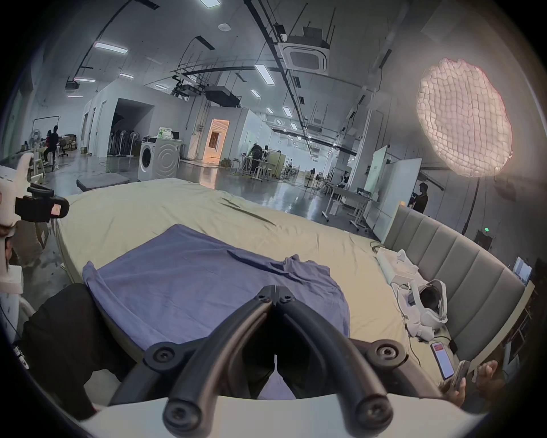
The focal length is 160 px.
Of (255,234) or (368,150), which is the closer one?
(255,234)

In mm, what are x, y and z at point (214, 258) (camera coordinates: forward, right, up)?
(470, -182, -121)

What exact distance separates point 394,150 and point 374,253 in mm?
6449

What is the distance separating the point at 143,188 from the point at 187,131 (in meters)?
7.434

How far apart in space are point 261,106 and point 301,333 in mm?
8645

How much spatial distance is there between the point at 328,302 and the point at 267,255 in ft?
0.909

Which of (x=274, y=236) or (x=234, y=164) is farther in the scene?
(x=234, y=164)

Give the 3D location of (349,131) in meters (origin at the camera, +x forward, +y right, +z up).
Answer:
(6.124, 3.419, 3.983)

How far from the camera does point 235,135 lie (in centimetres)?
659.1

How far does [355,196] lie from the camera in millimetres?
3164

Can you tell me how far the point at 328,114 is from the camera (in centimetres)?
634.0

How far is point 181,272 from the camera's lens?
37.2 cm

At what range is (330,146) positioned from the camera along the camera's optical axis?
651.3 centimetres

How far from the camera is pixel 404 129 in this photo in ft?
14.732

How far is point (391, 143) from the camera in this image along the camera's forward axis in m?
4.810

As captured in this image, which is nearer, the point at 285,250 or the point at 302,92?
the point at 285,250

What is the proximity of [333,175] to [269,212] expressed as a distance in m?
6.518

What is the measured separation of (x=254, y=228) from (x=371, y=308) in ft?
1.998

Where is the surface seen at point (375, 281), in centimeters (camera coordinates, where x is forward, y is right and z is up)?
(58.8, 44.6, -27.4)

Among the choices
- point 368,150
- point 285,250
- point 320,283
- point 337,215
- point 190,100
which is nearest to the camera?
point 320,283

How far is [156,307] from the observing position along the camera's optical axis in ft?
0.820

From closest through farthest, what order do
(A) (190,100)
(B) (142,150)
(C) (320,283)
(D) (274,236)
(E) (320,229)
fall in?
(C) (320,283) → (D) (274,236) → (E) (320,229) → (B) (142,150) → (A) (190,100)

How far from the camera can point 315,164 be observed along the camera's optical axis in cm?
687.7
